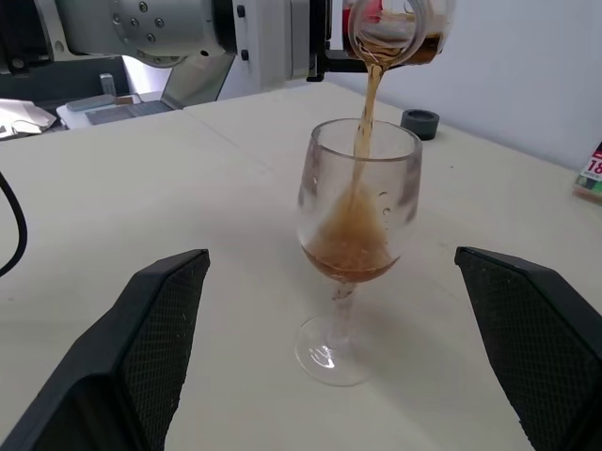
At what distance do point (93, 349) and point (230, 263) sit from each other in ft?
0.997

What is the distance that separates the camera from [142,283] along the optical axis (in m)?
0.075

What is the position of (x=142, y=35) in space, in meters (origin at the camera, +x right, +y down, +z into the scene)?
(-0.097, -0.121, 0.231)

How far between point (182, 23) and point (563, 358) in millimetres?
245

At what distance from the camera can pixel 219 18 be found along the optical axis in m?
0.220

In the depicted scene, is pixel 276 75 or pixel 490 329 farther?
pixel 276 75

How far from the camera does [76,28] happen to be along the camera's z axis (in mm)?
234

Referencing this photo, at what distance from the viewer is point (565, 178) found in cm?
54.7

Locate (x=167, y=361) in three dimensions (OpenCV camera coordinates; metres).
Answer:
(-0.025, 0.027, 0.073)

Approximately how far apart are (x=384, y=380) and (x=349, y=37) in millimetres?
226

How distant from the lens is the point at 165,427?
0.072 meters

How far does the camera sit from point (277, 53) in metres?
0.185

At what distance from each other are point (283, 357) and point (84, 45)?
0.844ft

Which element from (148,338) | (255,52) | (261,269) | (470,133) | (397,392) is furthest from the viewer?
(470,133)

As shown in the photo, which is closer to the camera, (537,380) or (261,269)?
(537,380)

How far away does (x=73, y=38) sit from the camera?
238 mm

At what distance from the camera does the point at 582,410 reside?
6.1cm

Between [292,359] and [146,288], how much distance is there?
0.741 feet

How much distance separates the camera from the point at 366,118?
0.194 meters

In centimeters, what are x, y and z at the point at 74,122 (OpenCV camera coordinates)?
(-64.9, -30.5, 106.8)

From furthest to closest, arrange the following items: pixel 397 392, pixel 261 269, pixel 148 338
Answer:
pixel 261 269, pixel 397 392, pixel 148 338

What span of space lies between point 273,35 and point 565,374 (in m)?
0.176

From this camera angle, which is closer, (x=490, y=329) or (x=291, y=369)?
(x=490, y=329)
